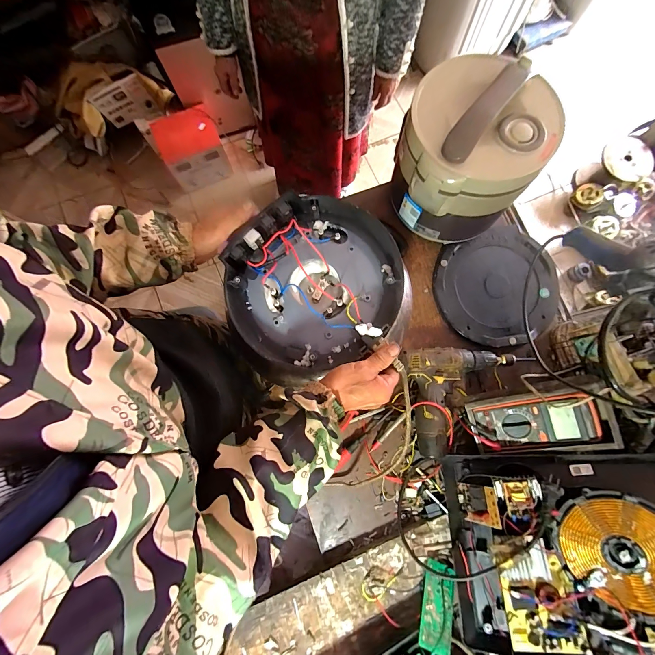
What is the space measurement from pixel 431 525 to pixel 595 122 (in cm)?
229.3

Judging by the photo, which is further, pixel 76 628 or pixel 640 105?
pixel 640 105

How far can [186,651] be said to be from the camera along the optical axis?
0.267 m

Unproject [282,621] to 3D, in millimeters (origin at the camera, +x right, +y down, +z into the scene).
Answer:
(-76, 491, 524)

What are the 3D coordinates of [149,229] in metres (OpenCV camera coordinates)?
(-0.230, -0.126, 0.405)

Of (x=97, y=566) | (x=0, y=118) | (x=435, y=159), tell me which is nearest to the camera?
(x=97, y=566)

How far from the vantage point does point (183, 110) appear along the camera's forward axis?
131.0 centimetres

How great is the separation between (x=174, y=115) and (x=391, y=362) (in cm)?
147.1

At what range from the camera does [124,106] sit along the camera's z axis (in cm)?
124.9

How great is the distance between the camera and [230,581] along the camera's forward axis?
29.5 centimetres

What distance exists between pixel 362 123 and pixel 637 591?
1165 mm

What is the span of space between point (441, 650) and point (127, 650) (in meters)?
0.482

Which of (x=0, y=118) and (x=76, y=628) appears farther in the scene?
(x=0, y=118)

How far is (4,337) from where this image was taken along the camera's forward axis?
0.210m

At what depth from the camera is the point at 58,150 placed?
1444 millimetres

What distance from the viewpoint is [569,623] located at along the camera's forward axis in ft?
1.448

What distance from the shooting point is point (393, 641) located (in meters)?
0.499

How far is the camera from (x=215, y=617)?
28.5 cm

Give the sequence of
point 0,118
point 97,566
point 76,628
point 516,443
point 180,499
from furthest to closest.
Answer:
point 0,118 > point 516,443 > point 180,499 > point 97,566 > point 76,628

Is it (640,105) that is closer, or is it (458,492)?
(458,492)

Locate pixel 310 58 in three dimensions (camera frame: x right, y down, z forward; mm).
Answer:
(-41, -632, 739)

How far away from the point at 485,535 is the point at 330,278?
19.70 inches

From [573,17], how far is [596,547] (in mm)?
2286
